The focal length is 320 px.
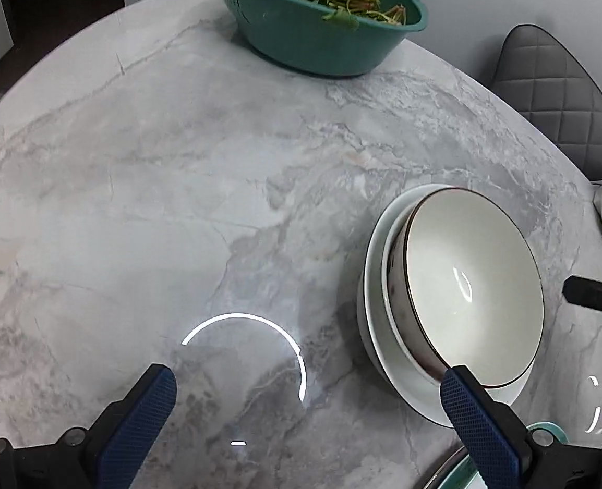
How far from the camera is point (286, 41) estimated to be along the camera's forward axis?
0.27m

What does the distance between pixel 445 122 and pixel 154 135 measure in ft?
1.13

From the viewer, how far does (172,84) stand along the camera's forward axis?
0.27 metres

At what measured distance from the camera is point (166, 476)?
169mm

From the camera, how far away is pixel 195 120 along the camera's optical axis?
0.27m

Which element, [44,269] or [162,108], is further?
[162,108]

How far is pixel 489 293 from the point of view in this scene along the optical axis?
21.9 cm

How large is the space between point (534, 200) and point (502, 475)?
0.47 meters

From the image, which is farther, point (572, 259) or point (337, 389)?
point (572, 259)

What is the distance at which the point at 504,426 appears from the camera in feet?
0.22

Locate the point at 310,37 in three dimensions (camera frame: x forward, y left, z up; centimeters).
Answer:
(25.7, -0.7, 19.5)

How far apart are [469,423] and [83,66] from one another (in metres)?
0.43

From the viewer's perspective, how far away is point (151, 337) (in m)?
0.20

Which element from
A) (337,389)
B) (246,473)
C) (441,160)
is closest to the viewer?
(246,473)

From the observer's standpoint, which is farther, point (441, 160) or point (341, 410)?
point (441, 160)

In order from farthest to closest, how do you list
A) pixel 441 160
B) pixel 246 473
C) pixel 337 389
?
pixel 441 160 → pixel 337 389 → pixel 246 473

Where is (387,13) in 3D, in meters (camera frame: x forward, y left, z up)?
(0.291, -0.093, 0.268)

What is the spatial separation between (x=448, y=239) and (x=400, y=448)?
0.576 feet

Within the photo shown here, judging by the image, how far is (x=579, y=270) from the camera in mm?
393

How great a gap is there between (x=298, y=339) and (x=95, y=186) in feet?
0.67

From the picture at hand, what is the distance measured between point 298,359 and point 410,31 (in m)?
0.32

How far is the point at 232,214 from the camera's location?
9.67 inches

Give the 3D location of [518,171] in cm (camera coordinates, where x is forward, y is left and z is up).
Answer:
(40.5, -32.7, 12.2)
